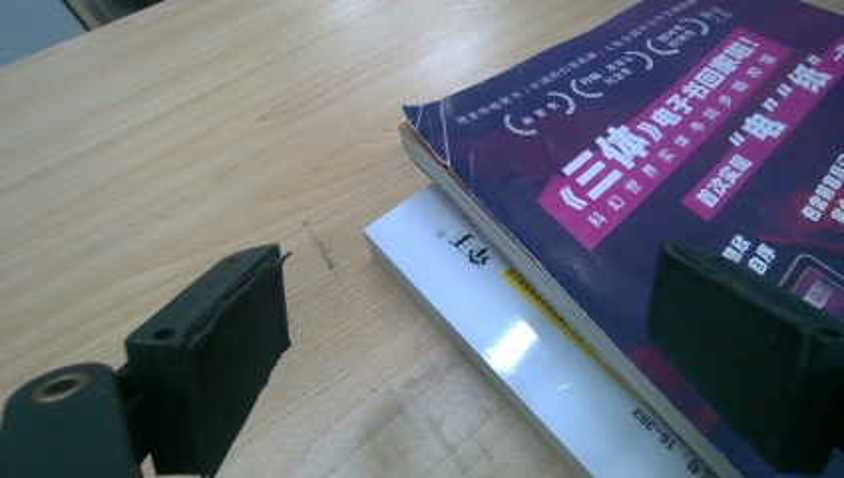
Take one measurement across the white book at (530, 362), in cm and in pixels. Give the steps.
True size ≈ 2.6 cm
Edge pixels: (500, 391), (562, 332)
Size in pixels = √((562 - 500)² + (391 - 332)²) = 86 px
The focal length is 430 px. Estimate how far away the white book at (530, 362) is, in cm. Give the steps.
Distance = focal length × true size / size in pixels = 430 × 2.6 / 86 = 13.0 cm
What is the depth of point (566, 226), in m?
0.13
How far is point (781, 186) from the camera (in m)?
0.14
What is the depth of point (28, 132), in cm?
24.9
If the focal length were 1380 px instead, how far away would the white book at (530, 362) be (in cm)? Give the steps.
Distance = focal length × true size / size in pixels = 1380 × 2.6 / 86 = 41.7 cm
